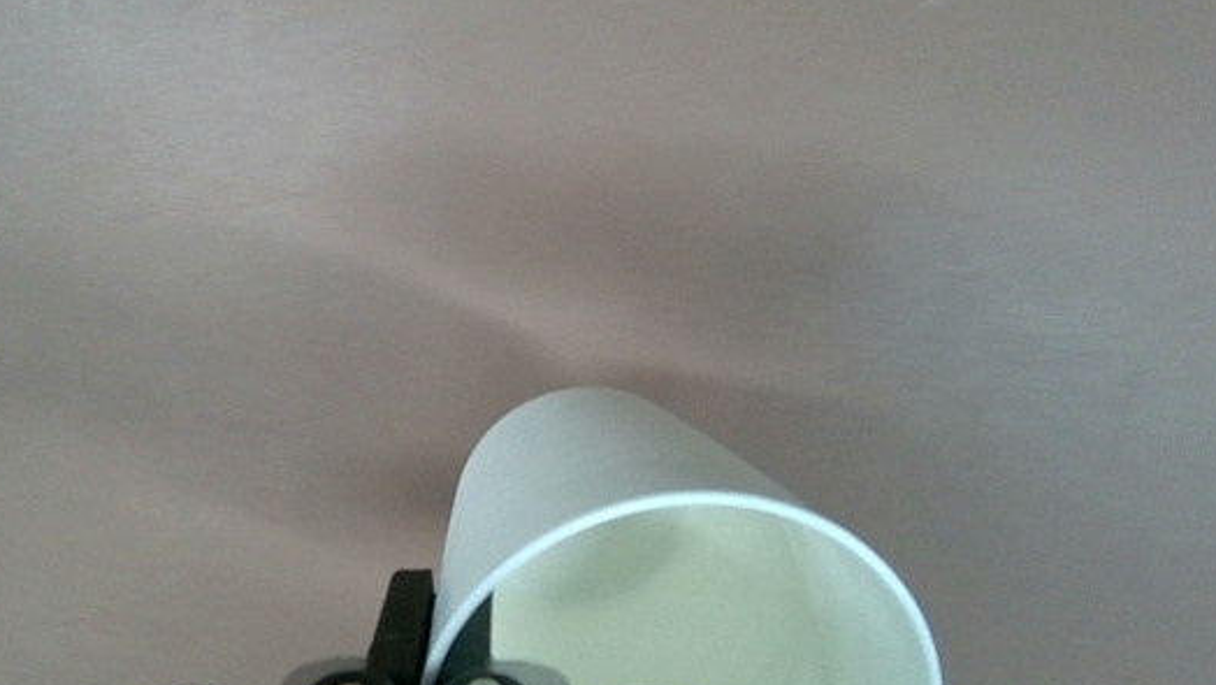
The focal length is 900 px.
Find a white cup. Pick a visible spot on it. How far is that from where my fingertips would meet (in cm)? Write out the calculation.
Where the fingertips would meet: at (438, 656), depth ~ 16.4 cm
White cup: at (643, 567), depth ~ 21.2 cm
Forward = object depth - fingertip depth = 21.2 - 16.4 = 4.8 cm
Right of the fingertips ~ 4.6 cm
Down from the fingertips ~ -0.3 cm
Distance = sqrt(forward**2 + right**2 + down**2) = sqrt(4.8**2 + 4.6**2 + (-0.3)**2) = 6.7 cm
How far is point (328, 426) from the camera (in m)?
0.245
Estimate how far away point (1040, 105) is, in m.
0.232
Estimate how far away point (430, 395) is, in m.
0.244
